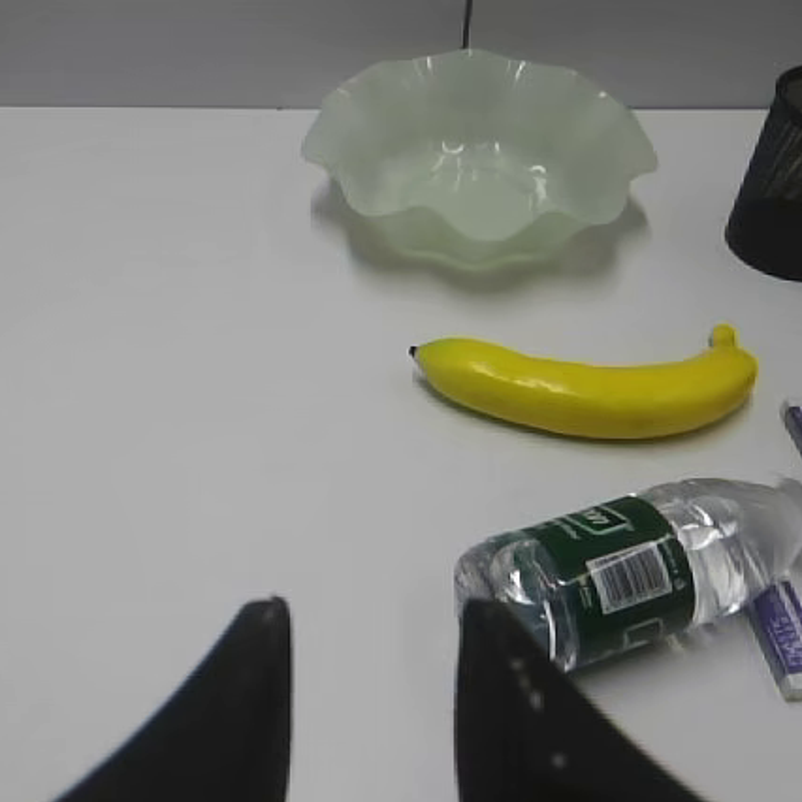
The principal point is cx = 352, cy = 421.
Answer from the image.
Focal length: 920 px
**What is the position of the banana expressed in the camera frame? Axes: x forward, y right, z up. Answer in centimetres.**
(45.8, 10.3, 1.1)

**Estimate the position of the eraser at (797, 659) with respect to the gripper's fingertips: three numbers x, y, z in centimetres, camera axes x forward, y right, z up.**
(26.2, 18.0, -6.7)

